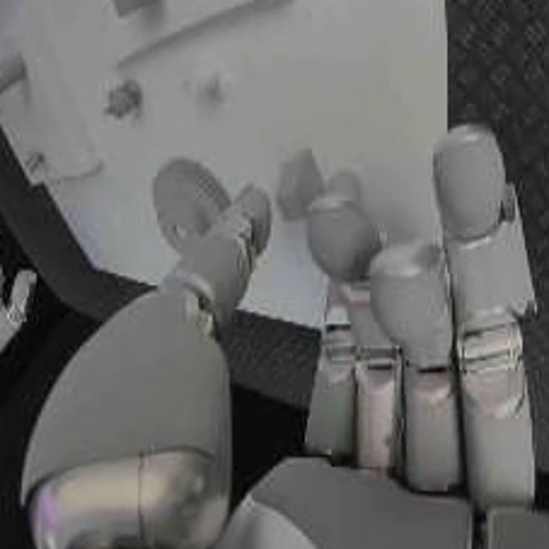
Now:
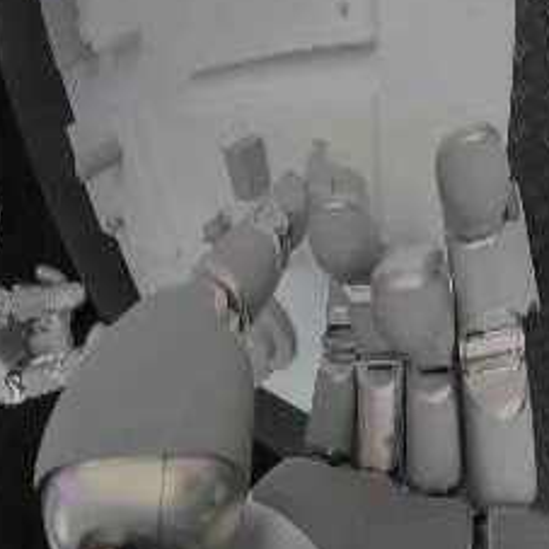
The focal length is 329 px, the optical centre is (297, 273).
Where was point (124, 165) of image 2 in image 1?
[30, 80]
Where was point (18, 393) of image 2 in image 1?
out of view
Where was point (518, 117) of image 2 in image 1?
out of view
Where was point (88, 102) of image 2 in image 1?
out of view
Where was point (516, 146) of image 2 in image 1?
out of view
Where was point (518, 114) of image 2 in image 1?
out of view
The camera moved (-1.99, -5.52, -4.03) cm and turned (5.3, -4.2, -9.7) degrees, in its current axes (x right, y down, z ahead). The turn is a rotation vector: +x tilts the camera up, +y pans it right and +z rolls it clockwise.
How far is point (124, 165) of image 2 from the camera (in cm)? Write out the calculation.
Same point in image 1: (30, 80)
Lens distortion: too large to triangulate
Depth by eye: about 23.8 cm
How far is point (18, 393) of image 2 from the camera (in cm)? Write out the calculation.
Same point in image 1: out of view, so can't triangulate
Depth by eye: about 22.5 cm
